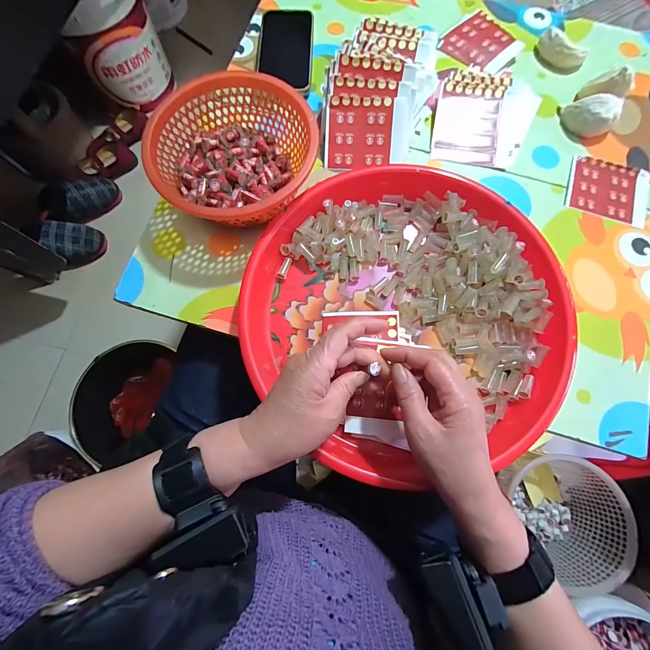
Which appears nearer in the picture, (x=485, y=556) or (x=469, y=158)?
(x=485, y=556)

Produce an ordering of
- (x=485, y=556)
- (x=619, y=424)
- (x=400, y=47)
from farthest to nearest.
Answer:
(x=400, y=47) → (x=619, y=424) → (x=485, y=556)

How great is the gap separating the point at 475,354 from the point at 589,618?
0.605 m

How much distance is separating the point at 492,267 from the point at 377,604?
0.318 metres

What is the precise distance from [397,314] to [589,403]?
224 mm

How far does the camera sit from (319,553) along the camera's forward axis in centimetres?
25.5

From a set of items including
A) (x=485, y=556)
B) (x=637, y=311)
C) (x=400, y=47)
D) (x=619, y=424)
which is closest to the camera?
(x=485, y=556)

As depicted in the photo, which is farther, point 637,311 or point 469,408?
point 637,311

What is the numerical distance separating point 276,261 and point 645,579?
1.039 meters

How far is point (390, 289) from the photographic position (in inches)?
13.87

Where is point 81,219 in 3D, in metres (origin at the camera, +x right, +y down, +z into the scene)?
(-0.740, -0.317, 0.962)

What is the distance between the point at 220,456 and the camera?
8.93 inches

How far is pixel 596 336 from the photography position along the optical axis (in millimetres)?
356

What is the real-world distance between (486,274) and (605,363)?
0.168m

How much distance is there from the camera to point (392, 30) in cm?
41.4

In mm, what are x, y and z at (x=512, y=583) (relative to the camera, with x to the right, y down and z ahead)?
(126, 175, 208)

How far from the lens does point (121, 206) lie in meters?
1.022

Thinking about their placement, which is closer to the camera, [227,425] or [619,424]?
[227,425]

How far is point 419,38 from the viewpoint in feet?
1.351

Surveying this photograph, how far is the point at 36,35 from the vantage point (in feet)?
2.105

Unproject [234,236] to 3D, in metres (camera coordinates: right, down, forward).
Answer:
(-0.108, -0.104, 0.375)

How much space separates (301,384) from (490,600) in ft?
0.628

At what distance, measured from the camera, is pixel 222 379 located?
388mm
